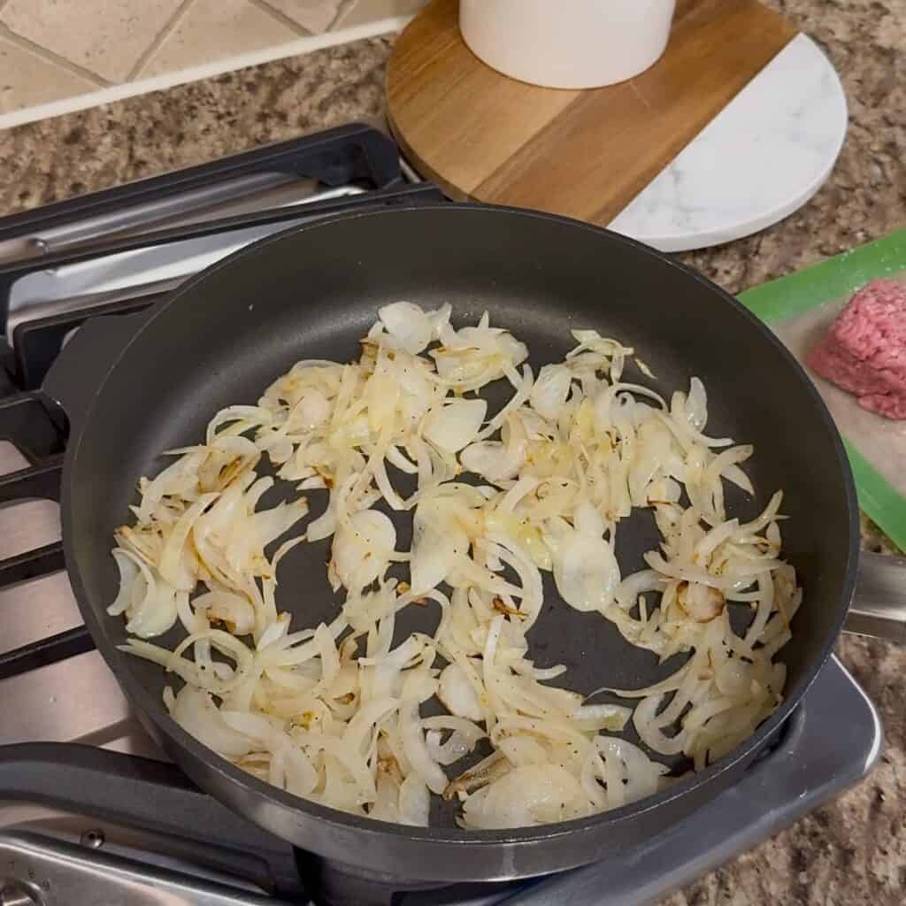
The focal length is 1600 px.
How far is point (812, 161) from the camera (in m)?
0.77
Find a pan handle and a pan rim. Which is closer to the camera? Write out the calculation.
Pan handle: pixel (88, 364), depth ≈ 64.0 cm
Pan rim: pixel (452, 833), depth ≈ 51.9 cm
Comparison: 51.9 < 64.0
Answer: pan rim
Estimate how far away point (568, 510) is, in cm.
67.0
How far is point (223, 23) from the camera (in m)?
0.78
